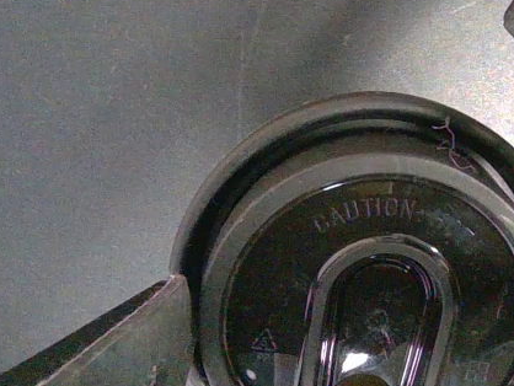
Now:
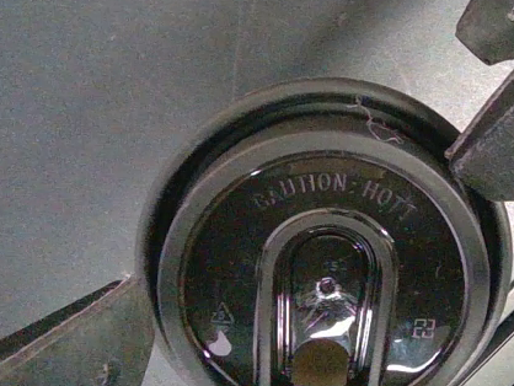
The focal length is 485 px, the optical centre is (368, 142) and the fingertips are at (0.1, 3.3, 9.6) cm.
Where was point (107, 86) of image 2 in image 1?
[111, 120]
